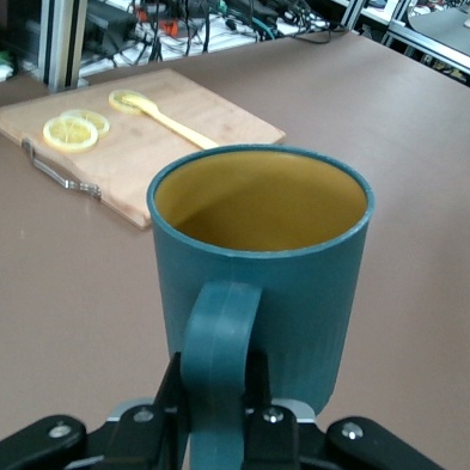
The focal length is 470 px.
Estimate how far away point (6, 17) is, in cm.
60.6
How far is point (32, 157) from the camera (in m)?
0.498
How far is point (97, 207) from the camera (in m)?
0.475
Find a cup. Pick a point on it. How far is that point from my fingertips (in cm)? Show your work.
Where the fingertips would meet: pixel (218, 380), depth: about 16.4 cm
Cup: pixel (261, 226), depth: about 21.0 cm
Ahead = object depth - fingertip depth = 21.0 - 16.4 = 4.6 cm
Right of the fingertips: about 1.6 cm
Down from the fingertips: about -5.2 cm
Total distance = sqrt(ahead^2 + right^2 + down^2) = sqrt(4.6^2 + 1.6^2 + (-5.2)^2) = 7.1 cm
